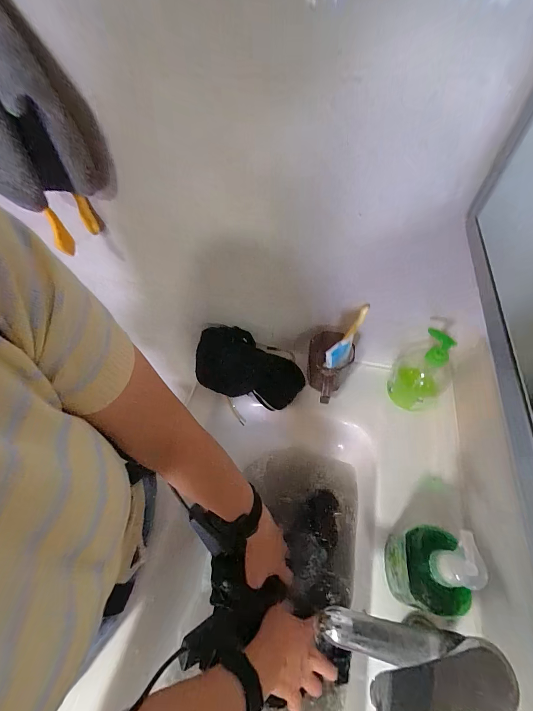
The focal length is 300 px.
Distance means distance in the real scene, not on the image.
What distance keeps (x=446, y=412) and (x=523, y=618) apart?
262 mm

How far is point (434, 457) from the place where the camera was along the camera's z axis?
0.49m

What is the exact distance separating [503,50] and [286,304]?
0.36 meters

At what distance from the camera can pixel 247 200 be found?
346 mm

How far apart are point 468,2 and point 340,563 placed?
62.0 cm

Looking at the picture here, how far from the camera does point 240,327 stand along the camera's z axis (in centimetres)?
58.9

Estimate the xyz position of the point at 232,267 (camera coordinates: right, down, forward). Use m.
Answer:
(-0.055, -0.143, 0.483)

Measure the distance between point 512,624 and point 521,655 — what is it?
0.087 ft

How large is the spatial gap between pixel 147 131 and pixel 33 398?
0.938ft

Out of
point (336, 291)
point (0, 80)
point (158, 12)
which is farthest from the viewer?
point (336, 291)

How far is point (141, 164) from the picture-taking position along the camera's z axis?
35.8 cm

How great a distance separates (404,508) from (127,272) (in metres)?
0.62

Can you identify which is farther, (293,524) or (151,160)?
(293,524)

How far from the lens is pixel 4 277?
162 mm

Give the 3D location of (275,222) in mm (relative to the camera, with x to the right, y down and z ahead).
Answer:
(11, -167, 377)

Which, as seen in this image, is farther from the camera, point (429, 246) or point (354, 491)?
point (354, 491)

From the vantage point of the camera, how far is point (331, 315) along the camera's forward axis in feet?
1.71

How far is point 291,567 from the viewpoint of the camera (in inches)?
18.79

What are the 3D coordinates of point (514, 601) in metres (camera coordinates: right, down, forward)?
(0.304, 0.302, 0.366)

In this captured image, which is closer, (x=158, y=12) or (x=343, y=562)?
(x=158, y=12)

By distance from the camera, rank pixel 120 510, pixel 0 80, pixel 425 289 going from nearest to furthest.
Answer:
pixel 120 510
pixel 0 80
pixel 425 289

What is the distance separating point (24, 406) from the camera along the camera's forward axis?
17.8cm

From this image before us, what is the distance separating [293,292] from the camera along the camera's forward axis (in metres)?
0.50
